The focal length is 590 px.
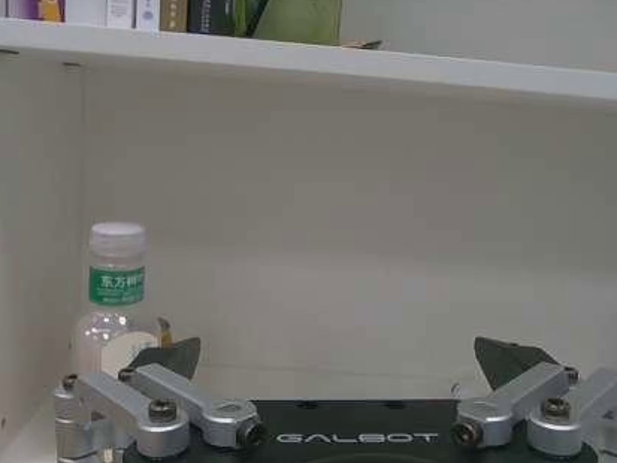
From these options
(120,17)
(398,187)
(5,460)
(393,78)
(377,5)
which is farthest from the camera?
(398,187)

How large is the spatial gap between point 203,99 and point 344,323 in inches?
11.82

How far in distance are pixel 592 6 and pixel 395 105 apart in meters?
0.239

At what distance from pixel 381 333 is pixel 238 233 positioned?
0.674ft

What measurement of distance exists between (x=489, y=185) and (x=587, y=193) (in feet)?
0.382

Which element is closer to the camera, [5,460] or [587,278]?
[5,460]

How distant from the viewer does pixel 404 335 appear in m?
0.699

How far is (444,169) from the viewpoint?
26.01 inches

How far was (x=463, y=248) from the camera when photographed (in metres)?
0.680

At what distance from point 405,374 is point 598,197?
30.4 cm

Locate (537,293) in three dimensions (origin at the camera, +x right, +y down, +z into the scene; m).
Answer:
(0.269, 0.073, 0.695)

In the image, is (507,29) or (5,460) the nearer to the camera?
(5,460)

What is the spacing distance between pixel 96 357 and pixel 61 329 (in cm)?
20.7

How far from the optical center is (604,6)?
0.631m

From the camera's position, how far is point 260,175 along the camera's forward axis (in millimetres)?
653

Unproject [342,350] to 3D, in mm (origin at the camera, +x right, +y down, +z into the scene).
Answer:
(40, 140, 700)

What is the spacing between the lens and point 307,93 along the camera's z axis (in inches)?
25.14

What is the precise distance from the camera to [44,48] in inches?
15.17

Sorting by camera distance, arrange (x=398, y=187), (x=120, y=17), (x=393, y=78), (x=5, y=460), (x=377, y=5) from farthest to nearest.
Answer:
1. (x=398, y=187)
2. (x=377, y=5)
3. (x=5, y=460)
4. (x=120, y=17)
5. (x=393, y=78)

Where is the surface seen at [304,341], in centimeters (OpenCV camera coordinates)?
(-0.5, 12.8, 69.5)

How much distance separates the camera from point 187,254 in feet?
2.192

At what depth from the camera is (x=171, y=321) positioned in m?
0.683
